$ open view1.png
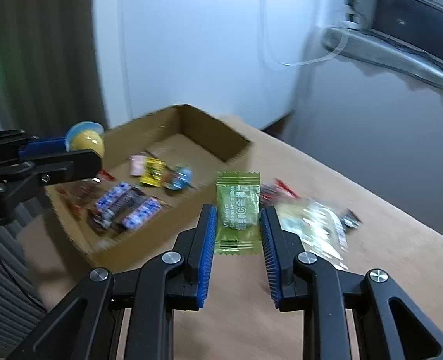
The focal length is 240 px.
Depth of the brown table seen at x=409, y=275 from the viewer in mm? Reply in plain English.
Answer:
Depth: 232 mm.
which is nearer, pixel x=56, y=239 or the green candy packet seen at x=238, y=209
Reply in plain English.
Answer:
The green candy packet seen at x=238, y=209 is closer to the camera.
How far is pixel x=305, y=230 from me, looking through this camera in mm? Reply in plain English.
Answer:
Looks like 255 mm.
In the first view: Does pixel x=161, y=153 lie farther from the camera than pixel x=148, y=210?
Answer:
Yes
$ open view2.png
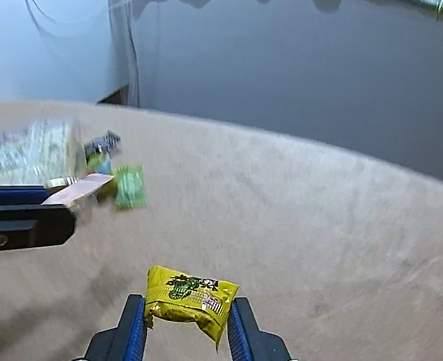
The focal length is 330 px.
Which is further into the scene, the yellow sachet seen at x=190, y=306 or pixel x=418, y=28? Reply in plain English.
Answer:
Pixel x=418, y=28, it's more distant.
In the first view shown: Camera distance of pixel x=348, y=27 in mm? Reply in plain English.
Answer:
I'd say 708 mm.
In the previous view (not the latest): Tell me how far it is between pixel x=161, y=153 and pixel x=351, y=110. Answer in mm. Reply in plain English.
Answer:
I get 614 mm.
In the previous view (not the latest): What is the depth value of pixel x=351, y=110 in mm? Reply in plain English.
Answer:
Its depth is about 664 mm.
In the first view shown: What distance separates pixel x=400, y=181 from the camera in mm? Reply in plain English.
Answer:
It's 642 mm away.
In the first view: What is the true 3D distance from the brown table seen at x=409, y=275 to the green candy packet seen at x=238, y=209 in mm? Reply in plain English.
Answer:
That's roughly 292 mm.
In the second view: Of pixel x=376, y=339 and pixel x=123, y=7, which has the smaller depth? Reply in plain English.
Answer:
Pixel x=376, y=339, it seems.
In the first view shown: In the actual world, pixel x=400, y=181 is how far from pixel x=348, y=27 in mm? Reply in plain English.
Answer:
Around 627 mm.
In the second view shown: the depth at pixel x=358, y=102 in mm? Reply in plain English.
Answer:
It's about 668 mm away.
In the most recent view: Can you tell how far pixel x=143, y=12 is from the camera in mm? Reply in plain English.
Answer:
I'd estimate 724 mm.
